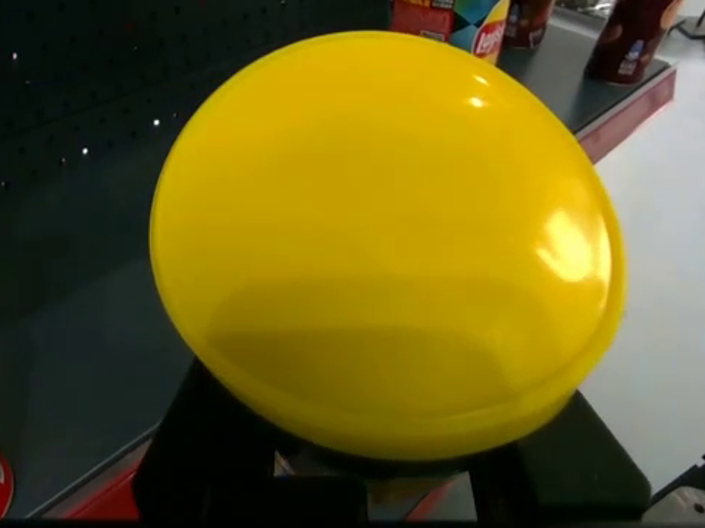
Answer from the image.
Between point [63, 25] and point [651, 96], the more distant from the lens is point [651, 96].
Point [63, 25] and point [90, 178] sit about five inches from each other.
Seen from the camera, point [55, 182] lies at a depth of seventeen inches.
Measured from the camera, point [21, 143] is sixteen inches away.
A straight line from point [43, 159] to point [21, 143] would be one inch long.
The distance separating point [651, 96] and point [141, 122] is roughly twenty-three inches.
Along the camera's viewing axis, point [90, 178] is seventeen inches out.
